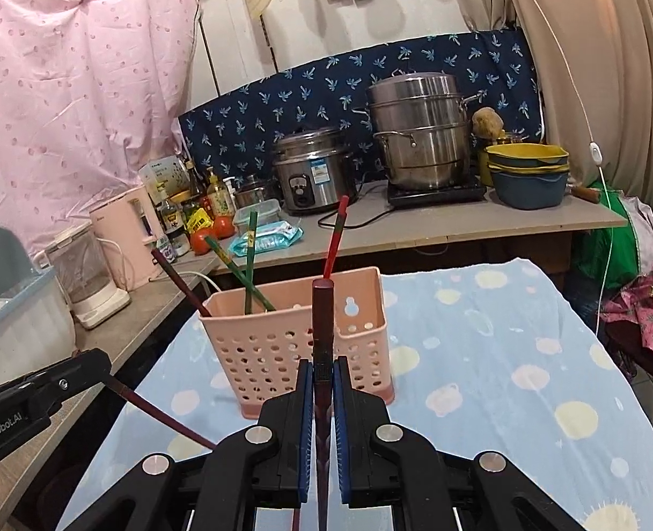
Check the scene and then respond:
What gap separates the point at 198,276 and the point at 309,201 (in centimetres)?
43.6

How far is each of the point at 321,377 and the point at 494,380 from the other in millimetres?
325

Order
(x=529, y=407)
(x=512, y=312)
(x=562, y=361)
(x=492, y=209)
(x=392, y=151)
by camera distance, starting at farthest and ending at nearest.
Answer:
(x=392, y=151), (x=492, y=209), (x=512, y=312), (x=562, y=361), (x=529, y=407)

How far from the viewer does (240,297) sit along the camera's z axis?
369mm

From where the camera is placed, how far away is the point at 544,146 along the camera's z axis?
0.771 m

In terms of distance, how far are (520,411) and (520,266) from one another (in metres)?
0.354

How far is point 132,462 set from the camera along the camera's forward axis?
0.318 meters

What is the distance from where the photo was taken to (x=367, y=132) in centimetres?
119.5

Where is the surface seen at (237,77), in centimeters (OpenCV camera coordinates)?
(-38.2, -83.2, 125.6)

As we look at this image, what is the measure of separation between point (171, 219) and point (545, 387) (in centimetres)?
115.2

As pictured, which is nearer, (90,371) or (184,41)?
(90,371)

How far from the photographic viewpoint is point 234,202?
4.100 ft

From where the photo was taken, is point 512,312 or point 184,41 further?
point 184,41

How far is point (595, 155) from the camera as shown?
0.629 m

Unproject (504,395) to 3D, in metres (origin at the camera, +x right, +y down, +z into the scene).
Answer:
(0.201, 0.142, 0.314)

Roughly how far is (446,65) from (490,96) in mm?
193

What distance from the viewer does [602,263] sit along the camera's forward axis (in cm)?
70.4

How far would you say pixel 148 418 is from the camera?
389 mm

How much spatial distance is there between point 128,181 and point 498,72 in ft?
4.573

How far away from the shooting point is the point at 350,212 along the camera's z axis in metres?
0.991

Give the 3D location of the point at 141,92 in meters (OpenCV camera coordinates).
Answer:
(-0.699, -0.678, 1.007)

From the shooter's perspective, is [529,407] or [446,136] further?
[446,136]

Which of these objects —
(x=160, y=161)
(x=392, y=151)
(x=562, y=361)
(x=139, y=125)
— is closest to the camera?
(x=562, y=361)
